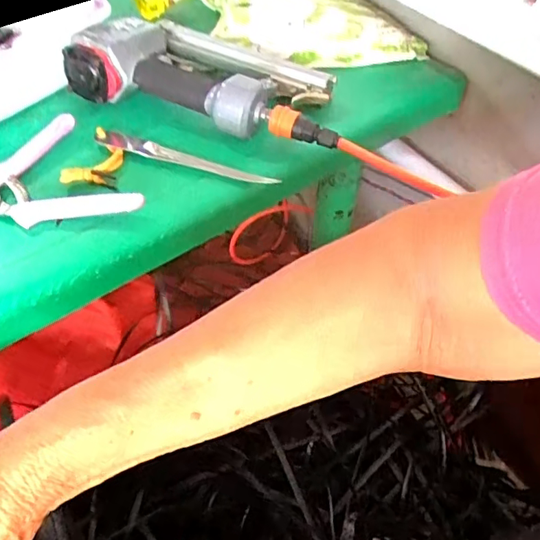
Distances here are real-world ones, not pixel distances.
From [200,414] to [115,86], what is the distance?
37.3cm

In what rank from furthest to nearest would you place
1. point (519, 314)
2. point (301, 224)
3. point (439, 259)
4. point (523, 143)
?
point (301, 224) > point (523, 143) > point (439, 259) > point (519, 314)

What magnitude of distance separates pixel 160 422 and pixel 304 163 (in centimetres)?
32.0

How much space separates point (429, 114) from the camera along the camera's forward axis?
0.59 metres

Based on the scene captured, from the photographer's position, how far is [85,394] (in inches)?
8.92

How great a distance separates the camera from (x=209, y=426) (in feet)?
0.80

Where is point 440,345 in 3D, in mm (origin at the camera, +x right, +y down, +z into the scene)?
(86, 38, 260)

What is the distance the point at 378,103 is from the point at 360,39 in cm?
7.7

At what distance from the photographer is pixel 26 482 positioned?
8.22 inches

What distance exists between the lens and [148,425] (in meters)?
0.23

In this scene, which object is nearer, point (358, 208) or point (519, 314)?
point (519, 314)

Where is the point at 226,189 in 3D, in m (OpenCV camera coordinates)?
(-0.038, -0.069, 0.446)

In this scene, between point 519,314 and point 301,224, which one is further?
point 301,224

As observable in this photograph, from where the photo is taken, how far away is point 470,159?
0.66 metres

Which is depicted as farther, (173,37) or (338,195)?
(338,195)

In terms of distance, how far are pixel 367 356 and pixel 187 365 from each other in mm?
91

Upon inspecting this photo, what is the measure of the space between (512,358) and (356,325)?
0.07m

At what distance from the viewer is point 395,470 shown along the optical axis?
70.1cm

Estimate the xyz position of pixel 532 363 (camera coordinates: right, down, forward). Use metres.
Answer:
(0.120, 0.043, 0.236)

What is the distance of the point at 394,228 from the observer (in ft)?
0.88

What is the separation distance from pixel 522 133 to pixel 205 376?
556 millimetres

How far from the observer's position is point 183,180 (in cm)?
45.2

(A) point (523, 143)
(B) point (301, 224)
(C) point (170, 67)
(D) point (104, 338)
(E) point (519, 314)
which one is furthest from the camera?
(B) point (301, 224)
